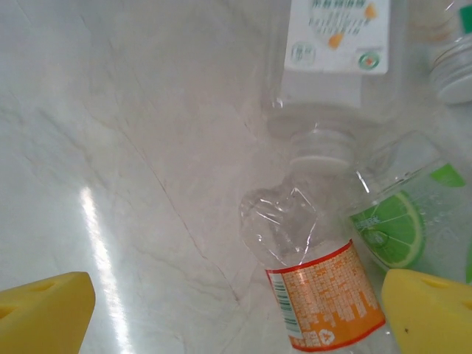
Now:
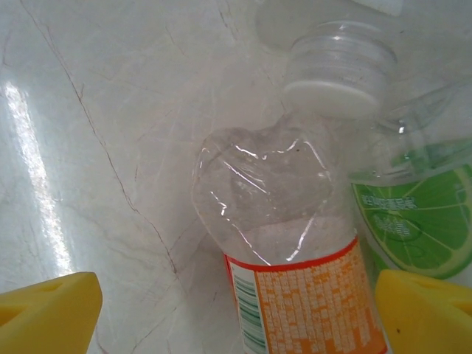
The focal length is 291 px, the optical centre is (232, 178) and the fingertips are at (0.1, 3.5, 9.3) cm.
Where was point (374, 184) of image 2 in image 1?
[355, 213]
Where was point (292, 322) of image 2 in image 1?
[308, 302]
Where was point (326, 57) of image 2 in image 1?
[310, 143]
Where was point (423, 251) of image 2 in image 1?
[394, 249]
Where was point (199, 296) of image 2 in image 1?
[256, 317]
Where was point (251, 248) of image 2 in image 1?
[278, 260]
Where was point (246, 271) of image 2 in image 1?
[277, 274]
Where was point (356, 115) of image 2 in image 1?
[336, 172]
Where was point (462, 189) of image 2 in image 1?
[403, 205]
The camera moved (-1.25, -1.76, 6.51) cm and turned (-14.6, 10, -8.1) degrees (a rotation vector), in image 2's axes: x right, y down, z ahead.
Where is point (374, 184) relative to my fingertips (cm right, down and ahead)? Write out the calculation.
Same point in image 1: (355, 213)
Lens distortion: small
Corrected for the turn = (355, 213) rotated by (14.6, -10, 8.1) degrees = (298, 151)
Disparity in x = 298 - 374 = -76 px
Pixels from centre = 298 - 232 = 66 px
Depth = (focal length * move right - pixels from centre * move ahead) / disparity = (291 * (-1.25) - 66 * 6.51) / (-76) = (-363.75 - 429.66) / (-76) = -793.41 / (-76) = 10.4 cm
Right of the camera = (x - centre x) * depth / focal length = (374 - 232) * 10.4 / 291 = 5.1 cm
Down from the camera = (y - centre y) * depth / focal length = (184 - 178) * 10.4 / 291 = 0.2 cm
From the fingertips = (right, down, depth) - fingertips = (5.1, 0.2, 10.4) - (0.1, 3.5, 9.3) = (5.0, -3.3, 1.1) cm
Between the fingers? no
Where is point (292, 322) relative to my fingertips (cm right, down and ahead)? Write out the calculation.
Same point in image 1: (308, 302)
Lens distortion: small
Corrected for the turn = (308, 302) rotated by (14.6, -10, 8.1) degrees = (241, 225)
Disparity in y = 225 - 322 = -97 px
Pixels from centre = 225 - 178 = 47 px
Depth = (focal length * move down - pixels from centre * move ahead) / disparity = (291 * (-1.76) - 47 * 6.51) / (-97) = (-512.16 - 305.97) / (-97) = -818.13 / (-97) = 8.4 cm
Right of the camera = (x - centre x) * depth / focal length = (292 - 232) * 8.4 / 291 = 1.7 cm
Down from the camera = (y - centre y) * depth / focal length = (322 - 178) * 8.4 / 291 = 4.2 cm
From the fingertips = (right, down, depth) - fingertips = (1.7, 4.2, 8.4) - (0.1, 3.5, 9.3) = (1.6, 0.7, -0.9) cm
Between the fingers? yes
